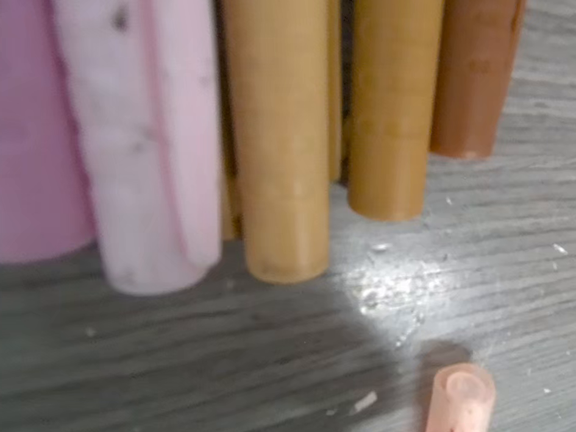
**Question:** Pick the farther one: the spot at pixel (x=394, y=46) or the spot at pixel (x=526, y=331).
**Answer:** The spot at pixel (x=526, y=331).

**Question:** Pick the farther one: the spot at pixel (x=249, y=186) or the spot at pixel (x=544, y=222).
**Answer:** The spot at pixel (x=544, y=222).

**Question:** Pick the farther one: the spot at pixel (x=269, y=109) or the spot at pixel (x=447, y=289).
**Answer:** The spot at pixel (x=447, y=289).

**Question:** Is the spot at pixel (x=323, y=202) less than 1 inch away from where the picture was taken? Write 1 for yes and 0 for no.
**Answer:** 0

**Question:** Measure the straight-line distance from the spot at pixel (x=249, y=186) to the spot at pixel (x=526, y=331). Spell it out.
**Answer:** Three inches.

